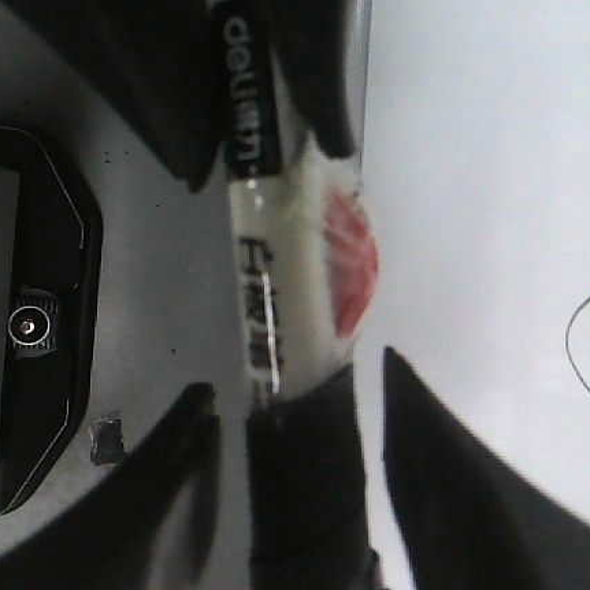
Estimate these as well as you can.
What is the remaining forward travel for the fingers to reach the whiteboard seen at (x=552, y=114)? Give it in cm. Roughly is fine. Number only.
24
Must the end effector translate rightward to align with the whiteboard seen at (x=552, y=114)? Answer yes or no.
yes
